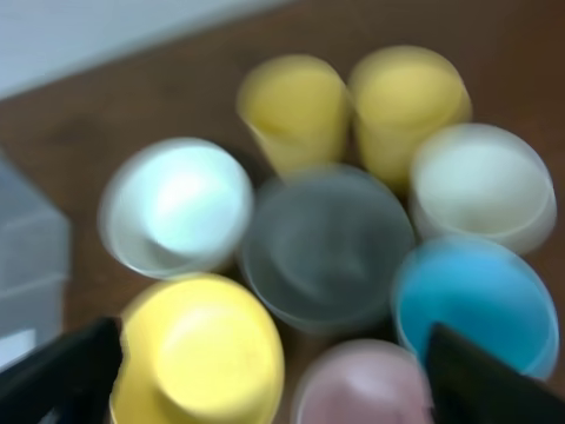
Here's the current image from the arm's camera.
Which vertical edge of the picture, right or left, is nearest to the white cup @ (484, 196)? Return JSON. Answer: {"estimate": "right"}
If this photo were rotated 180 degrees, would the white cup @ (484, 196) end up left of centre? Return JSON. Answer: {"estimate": "yes"}
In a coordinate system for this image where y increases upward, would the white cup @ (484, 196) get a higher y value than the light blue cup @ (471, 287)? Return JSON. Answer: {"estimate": "yes"}
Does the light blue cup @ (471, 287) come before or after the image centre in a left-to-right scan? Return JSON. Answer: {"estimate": "after"}
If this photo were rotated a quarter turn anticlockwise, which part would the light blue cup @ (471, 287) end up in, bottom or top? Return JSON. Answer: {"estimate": "top"}
